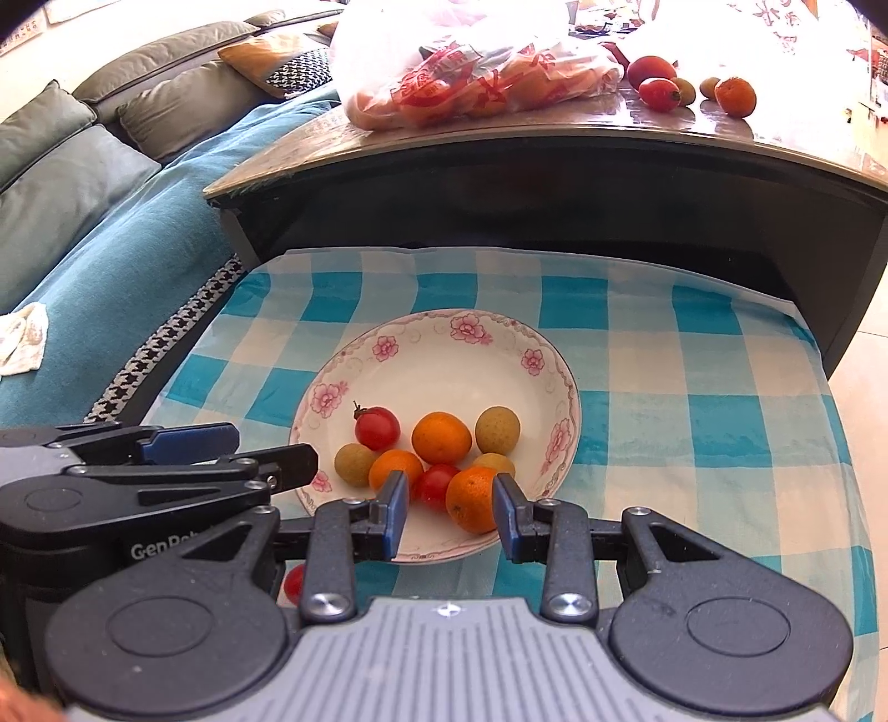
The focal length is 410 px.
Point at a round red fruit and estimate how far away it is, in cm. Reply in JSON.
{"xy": [377, 430], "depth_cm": 25.3}
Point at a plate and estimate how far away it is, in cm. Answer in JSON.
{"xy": [464, 362], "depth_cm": 29.3}
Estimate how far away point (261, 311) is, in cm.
39.1
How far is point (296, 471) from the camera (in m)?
0.168
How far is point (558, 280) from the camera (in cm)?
32.3
